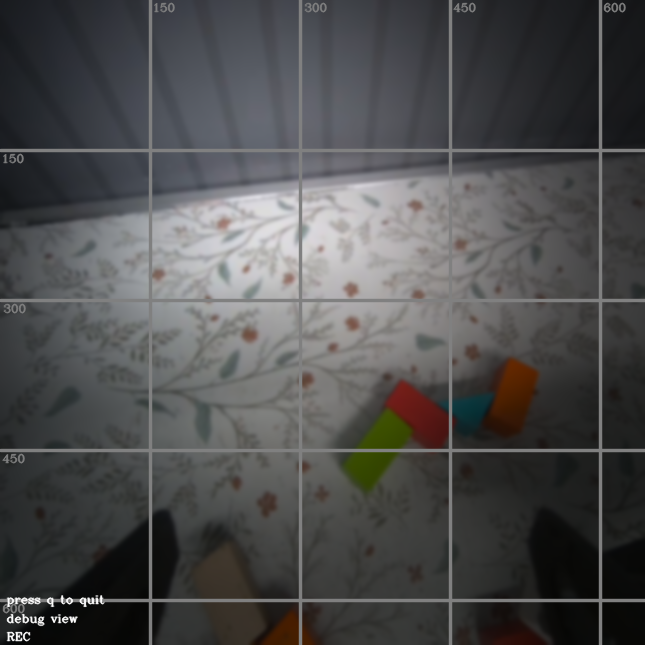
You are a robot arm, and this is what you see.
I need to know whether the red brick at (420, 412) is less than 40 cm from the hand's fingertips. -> Yep.
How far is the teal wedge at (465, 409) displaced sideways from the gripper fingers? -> My estimate is 10.0 cm right.
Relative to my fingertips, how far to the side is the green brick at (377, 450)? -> I'd say 2.1 cm right.
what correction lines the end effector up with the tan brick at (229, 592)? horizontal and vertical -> 8.5 cm left and 18.2 cm down, roughly.
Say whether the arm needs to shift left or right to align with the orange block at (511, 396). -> That's right.
